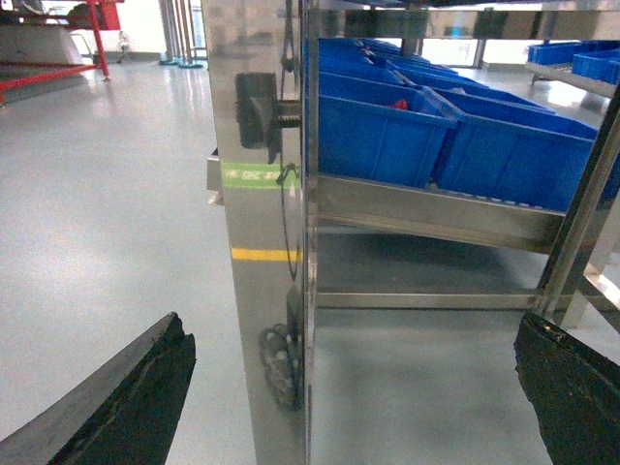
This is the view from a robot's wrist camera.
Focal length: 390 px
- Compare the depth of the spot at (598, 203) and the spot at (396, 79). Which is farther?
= spot at (396, 79)
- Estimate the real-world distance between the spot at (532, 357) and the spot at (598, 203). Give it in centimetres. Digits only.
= 81.0
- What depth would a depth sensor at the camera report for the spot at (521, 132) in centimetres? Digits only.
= 81.5
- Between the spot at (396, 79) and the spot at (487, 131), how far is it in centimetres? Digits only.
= 57.0
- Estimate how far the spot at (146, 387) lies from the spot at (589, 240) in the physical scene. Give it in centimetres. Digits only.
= 89.3
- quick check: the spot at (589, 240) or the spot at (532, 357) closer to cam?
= spot at (532, 357)
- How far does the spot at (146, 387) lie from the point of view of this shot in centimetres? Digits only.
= 7.8
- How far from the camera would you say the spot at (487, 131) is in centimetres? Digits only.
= 81.7
